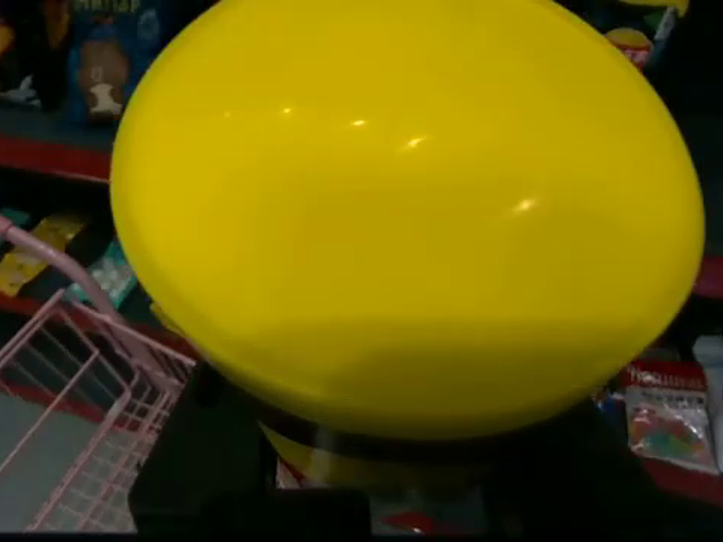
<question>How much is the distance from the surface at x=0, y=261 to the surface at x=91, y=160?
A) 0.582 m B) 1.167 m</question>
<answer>A</answer>
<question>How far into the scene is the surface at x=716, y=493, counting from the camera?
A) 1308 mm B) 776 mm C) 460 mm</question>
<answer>B</answer>
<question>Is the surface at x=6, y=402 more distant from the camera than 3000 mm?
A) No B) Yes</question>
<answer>A</answer>
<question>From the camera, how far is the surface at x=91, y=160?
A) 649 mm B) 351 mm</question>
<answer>A</answer>
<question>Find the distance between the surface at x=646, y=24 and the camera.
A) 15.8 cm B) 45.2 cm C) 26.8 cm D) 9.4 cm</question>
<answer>B</answer>
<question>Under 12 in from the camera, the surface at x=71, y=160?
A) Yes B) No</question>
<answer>B</answer>
